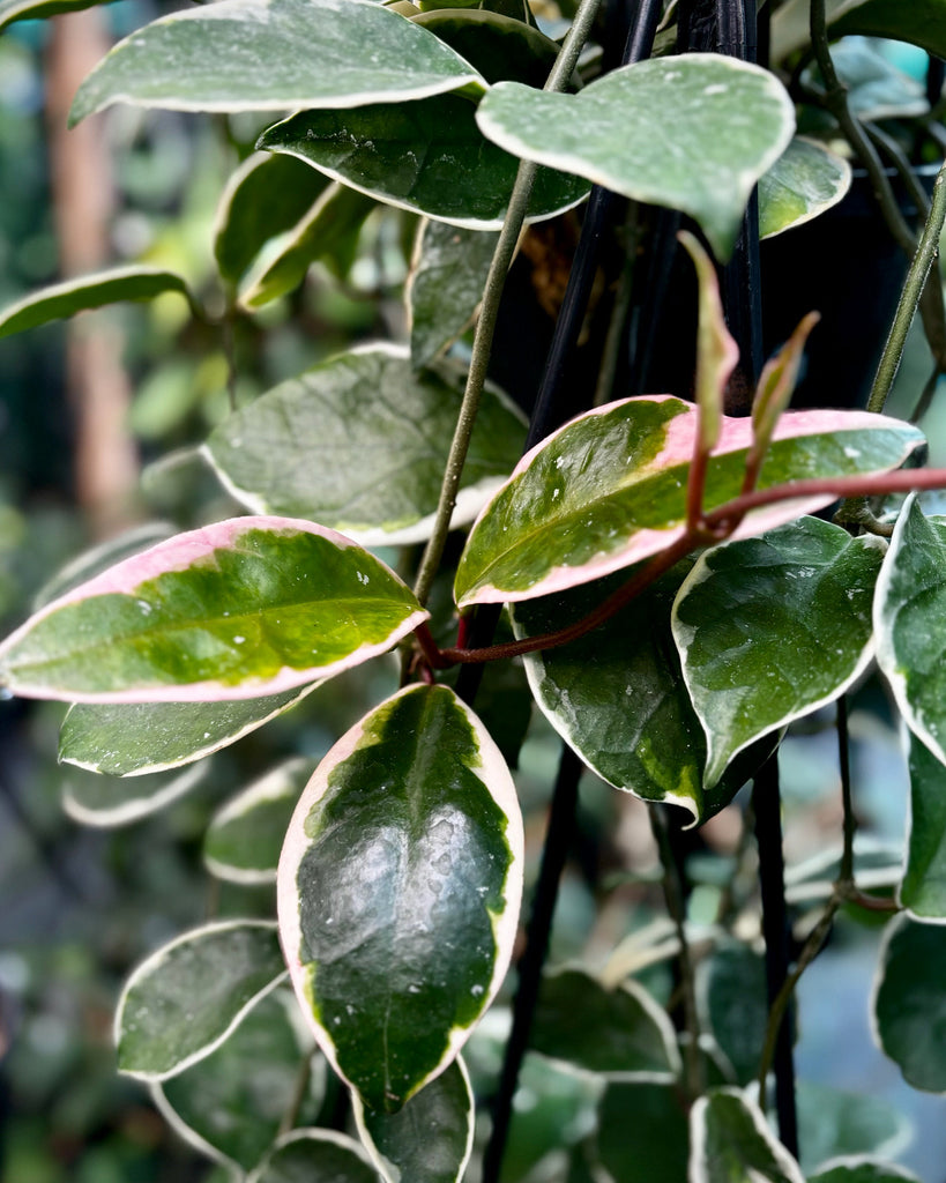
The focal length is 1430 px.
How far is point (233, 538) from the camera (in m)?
0.221
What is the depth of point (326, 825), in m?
0.232
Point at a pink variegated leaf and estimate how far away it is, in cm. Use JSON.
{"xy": [643, 490], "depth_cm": 21.3}
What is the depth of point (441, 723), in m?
0.241
